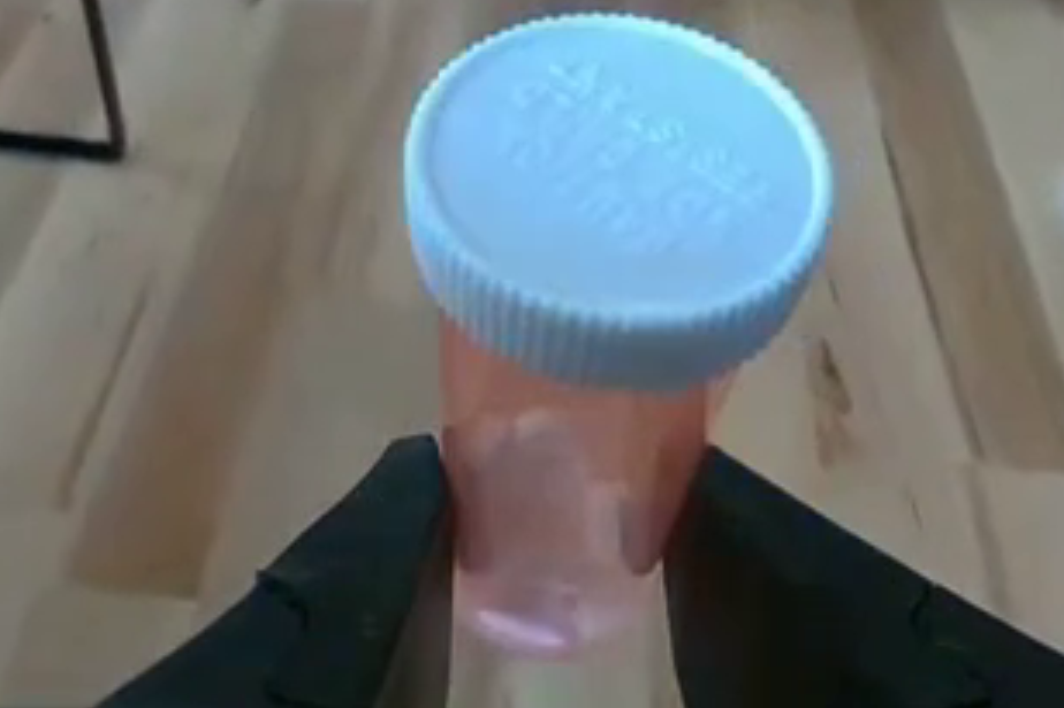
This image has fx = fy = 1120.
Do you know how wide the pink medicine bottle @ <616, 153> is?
0.024 m
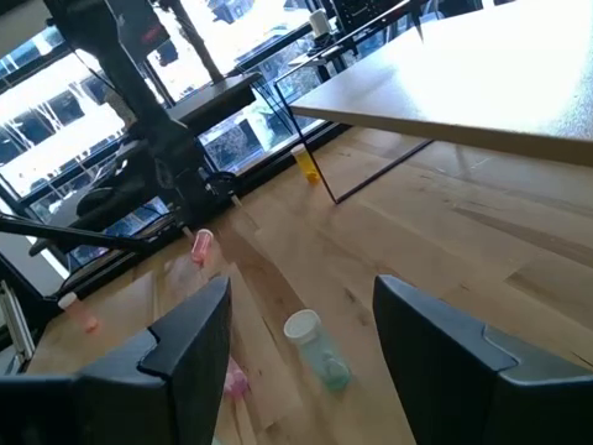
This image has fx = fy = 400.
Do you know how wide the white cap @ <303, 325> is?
0.025 m
